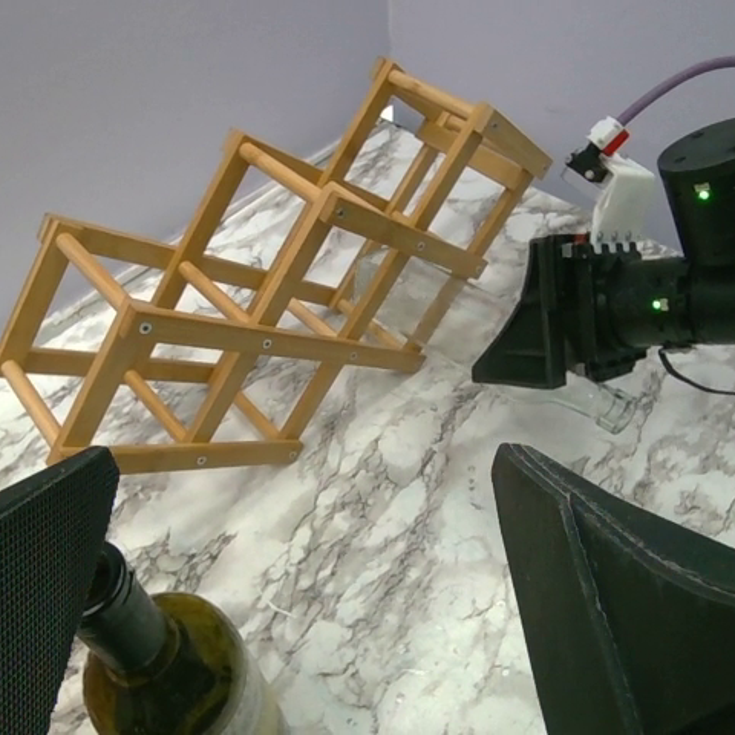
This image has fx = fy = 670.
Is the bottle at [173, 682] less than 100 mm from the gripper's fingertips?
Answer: no
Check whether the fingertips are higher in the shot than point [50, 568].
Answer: yes
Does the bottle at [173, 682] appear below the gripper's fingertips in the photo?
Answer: yes
